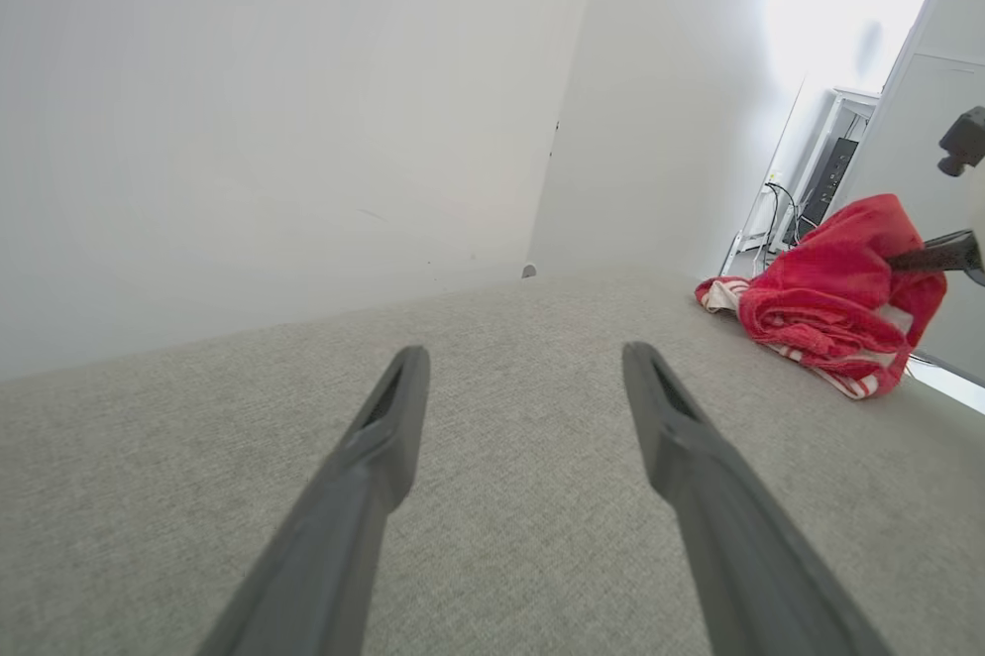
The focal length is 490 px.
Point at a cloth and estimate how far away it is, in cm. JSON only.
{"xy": [840, 312], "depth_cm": 38.2}
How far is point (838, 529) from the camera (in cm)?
22.3
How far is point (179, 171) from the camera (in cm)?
36.3
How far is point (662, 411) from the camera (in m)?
0.079
